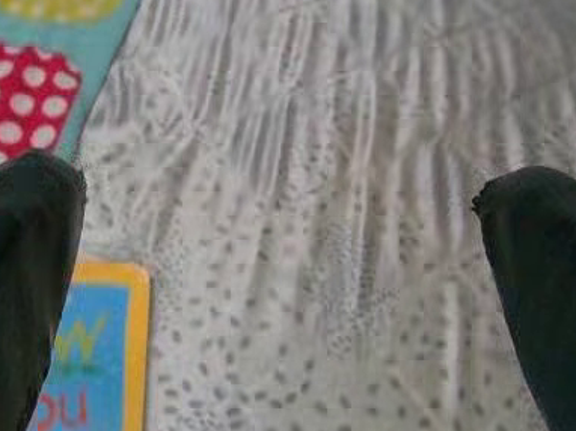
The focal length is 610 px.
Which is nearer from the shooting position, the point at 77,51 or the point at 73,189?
the point at 73,189

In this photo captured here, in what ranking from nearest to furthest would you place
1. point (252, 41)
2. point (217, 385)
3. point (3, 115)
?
point (217, 385), point (3, 115), point (252, 41)

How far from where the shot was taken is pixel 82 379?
1.218 feet

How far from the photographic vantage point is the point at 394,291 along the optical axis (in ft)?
1.535

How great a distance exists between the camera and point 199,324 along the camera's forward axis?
0.415 m

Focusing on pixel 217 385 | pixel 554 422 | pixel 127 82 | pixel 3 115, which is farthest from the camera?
pixel 127 82

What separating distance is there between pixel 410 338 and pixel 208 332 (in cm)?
14.4

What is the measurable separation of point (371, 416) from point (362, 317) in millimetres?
68

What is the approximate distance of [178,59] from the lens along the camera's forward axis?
539mm

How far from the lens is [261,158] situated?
1.646 ft

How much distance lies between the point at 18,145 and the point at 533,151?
1.488 feet

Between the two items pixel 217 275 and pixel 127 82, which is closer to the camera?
pixel 217 275

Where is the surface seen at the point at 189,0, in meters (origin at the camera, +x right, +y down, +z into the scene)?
(-0.098, -0.212, 0.584)

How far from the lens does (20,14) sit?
0.512 m

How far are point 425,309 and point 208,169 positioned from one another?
194mm

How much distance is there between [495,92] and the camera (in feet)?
2.038

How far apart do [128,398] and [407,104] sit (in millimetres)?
363

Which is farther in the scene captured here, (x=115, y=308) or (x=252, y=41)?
(x=252, y=41)

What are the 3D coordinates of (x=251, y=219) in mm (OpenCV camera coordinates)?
(-29, 3, 469)

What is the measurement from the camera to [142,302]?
409 mm

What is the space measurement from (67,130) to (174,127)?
8.6 cm

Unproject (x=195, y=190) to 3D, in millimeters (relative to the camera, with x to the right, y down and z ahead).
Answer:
(-72, -19, 470)

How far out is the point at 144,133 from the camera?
486mm
